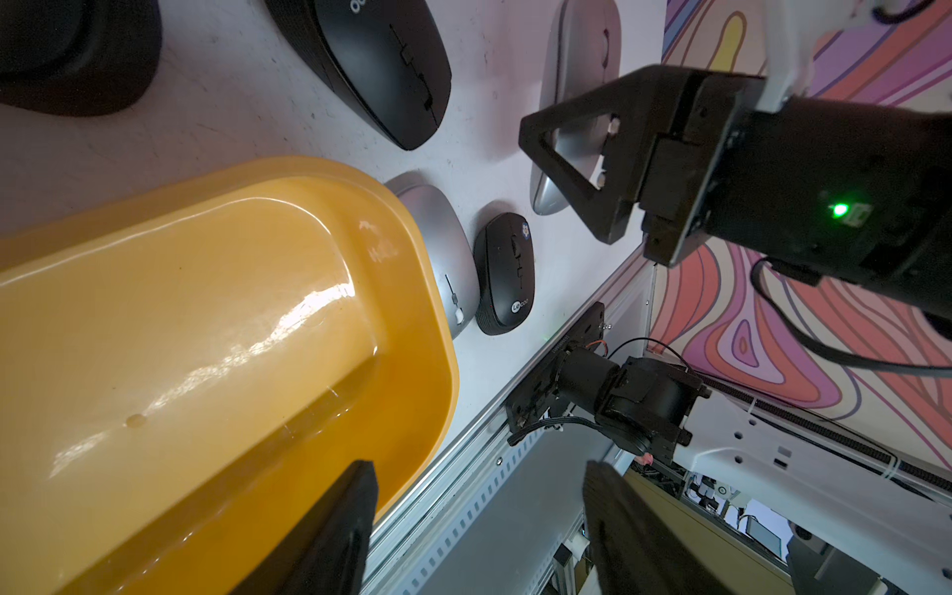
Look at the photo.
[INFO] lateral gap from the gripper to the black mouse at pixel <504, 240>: Right by 2.1 cm
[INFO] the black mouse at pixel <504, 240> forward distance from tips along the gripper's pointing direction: 18.1 cm
